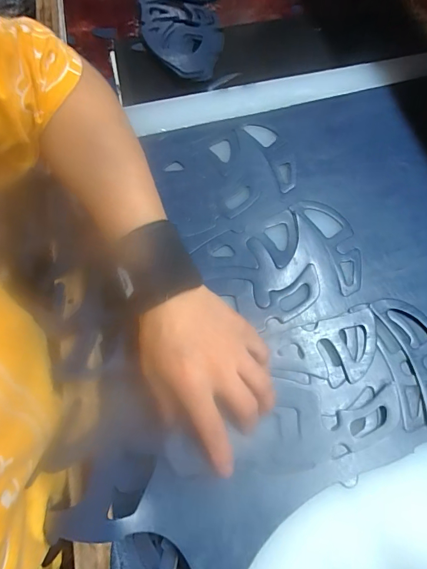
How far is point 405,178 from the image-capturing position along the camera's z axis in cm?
39.8

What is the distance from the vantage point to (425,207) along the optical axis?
0.383 metres

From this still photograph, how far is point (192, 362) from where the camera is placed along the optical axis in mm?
258

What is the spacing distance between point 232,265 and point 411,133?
0.266 meters

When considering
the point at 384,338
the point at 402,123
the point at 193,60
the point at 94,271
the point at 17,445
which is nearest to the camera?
the point at 17,445

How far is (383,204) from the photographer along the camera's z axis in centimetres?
38.8

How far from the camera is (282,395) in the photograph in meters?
0.310

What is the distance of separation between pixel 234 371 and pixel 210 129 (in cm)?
29.5

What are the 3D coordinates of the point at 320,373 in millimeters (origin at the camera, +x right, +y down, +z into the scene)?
(92, 75, 314)

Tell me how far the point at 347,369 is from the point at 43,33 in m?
0.344

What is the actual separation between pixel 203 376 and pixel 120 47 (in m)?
0.533

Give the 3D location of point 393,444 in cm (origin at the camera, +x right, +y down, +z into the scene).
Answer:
(14.4, 12.6, 29.4)

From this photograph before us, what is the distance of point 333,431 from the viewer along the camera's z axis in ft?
0.972

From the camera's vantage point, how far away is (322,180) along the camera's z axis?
1.326 ft

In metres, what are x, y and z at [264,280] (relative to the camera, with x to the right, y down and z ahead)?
(0.050, -0.004, 0.350)

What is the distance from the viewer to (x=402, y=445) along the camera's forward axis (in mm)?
294

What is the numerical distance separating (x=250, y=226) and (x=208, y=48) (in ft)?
1.096

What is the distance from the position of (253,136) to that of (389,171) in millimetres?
154

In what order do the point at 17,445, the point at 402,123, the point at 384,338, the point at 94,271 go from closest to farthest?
the point at 17,445, the point at 384,338, the point at 94,271, the point at 402,123

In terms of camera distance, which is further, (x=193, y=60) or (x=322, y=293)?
(x=193, y=60)

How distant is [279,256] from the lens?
36.0cm

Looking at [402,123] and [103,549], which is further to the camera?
[402,123]

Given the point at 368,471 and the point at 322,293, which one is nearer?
the point at 368,471
